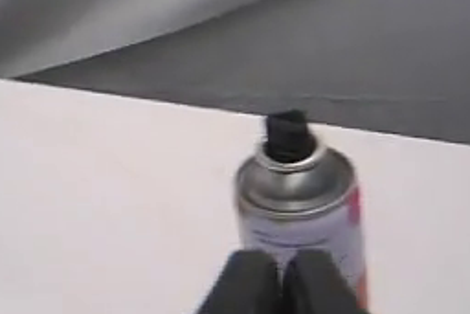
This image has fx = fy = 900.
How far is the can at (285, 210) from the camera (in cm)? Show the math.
Real size ≈ 5.6 cm
Edges: (237, 215), (359, 205)
Apparent size = √((359 - 237)² + (215 - 205)²) = 122 px
Depth = focal length × real size / apparent size = 900 × 5.6 / 122 = 41.3 cm
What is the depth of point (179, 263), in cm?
56.6
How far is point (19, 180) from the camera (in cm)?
65.7
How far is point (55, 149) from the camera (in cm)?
68.7
